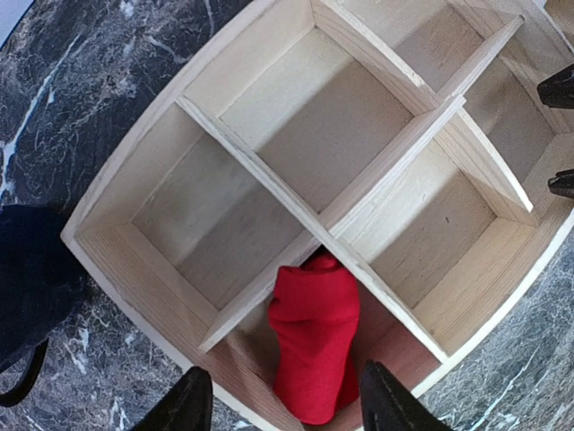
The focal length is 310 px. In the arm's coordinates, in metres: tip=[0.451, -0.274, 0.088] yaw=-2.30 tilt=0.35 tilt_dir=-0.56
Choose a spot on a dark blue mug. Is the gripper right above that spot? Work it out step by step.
Dark blue mug: at (31, 279)
Where the gripper would land: (289, 340)
Error right in the picture: about -0.126 m
Error up in the picture: about 0.021 m
Picture right, in the arm's axes = (cos(yaw), sin(yaw)) = (cos(-2.30), sin(-2.30)) = (-0.666, -0.746)
Picture up, in the arm's axes = (-sin(yaw), cos(yaw)) = (0.746, -0.666)
Move = error right * picture right + error up * picture up = -0.126 * (-0.666, -0.746) + 0.021 * (0.746, -0.666) = (0.100, 0.080) m
Target = tip + move = (0.451, -0.274) + (0.100, 0.080) = (0.551, -0.194) m
Distance to move = sqrt(0.100^2 + 0.080^2) = 0.128 m
Lined up (within 0.02 m)? 0.128 >= 0.02, so no
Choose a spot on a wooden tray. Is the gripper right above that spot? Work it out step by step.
Wooden tray: at (126, 270)
Where the gripper would land: (289, 340)
Error right in the picture: about -0.072 m
Error up in the picture: about 0.027 m
Picture right, in the arm's axes = (cos(yaw), sin(yaw)) = (cos(-2.30), sin(-2.30)) = (-0.666, -0.746)
Picture up, in the arm's axes = (-sin(yaw), cos(yaw)) = (0.746, -0.666)
Move = error right * picture right + error up * picture up = -0.072 * (-0.666, -0.746) + 0.027 * (0.746, -0.666) = (0.068, 0.036) m
Target = tip + move = (0.451, -0.274) + (0.068, 0.036) = (0.519, -0.238) m
Distance to move = sqrt(0.068^2 + 0.036^2) = 0.077 m
Lined up (within 0.02 m)? 0.077 >= 0.02, so no
